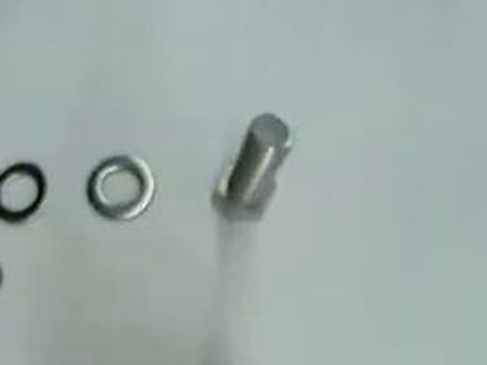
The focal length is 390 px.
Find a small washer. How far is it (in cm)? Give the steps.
Position in the image: (128, 165)
Endpoints: (87, 188), (154, 188)
Size in pixels = 154 - 87 = 67 px
True size ≈ 3.6 cm
Depth = focal length * true size / size in pixels = 390 * 3.6 / 67 = 21.0 cm
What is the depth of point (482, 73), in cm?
27.6
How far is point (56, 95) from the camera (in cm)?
21.2
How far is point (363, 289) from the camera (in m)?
0.206
